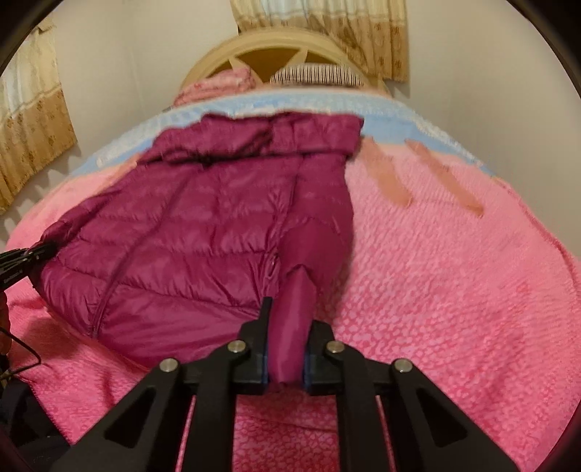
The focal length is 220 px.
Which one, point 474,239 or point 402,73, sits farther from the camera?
point 402,73

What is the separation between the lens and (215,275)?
0.480 ft

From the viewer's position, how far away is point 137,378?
109mm

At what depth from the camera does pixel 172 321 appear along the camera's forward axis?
125 mm

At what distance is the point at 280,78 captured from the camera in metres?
1.209

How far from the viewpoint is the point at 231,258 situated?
0.158 meters

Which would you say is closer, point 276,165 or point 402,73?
point 276,165

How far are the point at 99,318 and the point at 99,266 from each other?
0.059m

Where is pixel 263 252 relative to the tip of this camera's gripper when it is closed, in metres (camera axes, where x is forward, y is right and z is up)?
(0.030, -0.016, 0.033)

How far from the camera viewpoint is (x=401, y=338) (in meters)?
0.113

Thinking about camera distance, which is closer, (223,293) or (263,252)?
(223,293)

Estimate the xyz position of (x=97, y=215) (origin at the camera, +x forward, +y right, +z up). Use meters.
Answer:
(0.232, -0.265, 0.044)

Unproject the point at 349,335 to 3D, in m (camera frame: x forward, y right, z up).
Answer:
(0.119, 0.038, -0.052)

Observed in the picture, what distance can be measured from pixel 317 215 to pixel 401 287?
0.080 m

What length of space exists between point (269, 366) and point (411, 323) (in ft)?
0.331

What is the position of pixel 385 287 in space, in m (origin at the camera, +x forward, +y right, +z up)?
(0.140, 0.070, -0.028)

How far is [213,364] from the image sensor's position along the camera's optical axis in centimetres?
6.5

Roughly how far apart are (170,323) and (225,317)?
3.8 centimetres

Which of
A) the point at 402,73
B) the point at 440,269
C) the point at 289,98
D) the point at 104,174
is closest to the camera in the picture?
the point at 440,269

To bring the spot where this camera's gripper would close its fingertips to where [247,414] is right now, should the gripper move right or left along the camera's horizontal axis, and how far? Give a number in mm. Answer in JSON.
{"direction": "left", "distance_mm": 21}

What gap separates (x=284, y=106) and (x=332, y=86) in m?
0.851

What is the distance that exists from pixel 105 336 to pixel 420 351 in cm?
21.4

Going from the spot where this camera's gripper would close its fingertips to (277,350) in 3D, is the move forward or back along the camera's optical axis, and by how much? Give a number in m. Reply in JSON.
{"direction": "back", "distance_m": 0.053}

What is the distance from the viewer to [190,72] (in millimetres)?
1425

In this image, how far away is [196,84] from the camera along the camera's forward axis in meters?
1.195

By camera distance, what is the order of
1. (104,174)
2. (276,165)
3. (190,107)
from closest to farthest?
(276,165), (104,174), (190,107)

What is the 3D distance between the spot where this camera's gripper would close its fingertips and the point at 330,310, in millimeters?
29
